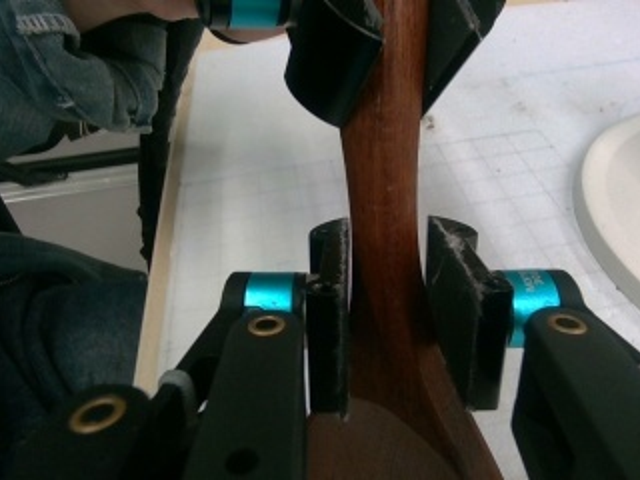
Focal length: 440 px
(1) Work out how far the point at (123, 333) is from the camera's viewpoint.
Solution: Estimated at 12.0 inches.
(2) Work out how far the handle at (387, 261) is from the camera's viewpoint.
Solution: Estimated at 3.3 inches.
(3) Work out how far the point at (503, 237) is from the camera's viewpoint.
Solution: Estimated at 8.9 inches.
